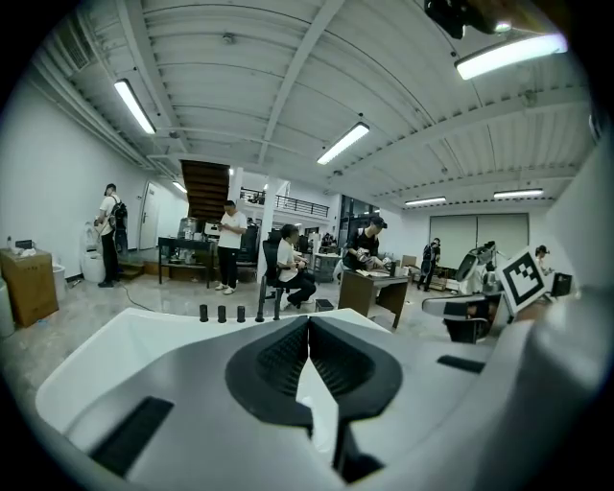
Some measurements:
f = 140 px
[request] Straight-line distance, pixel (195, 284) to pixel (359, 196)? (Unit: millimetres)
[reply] 5009 mm
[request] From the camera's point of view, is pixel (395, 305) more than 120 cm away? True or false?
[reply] true
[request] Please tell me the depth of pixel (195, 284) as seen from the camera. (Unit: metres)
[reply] 2.46 m
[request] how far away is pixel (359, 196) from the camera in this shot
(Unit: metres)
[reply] 4.39 m
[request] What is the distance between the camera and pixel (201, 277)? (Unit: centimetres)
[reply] 282 cm
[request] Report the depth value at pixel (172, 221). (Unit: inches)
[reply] 168 in
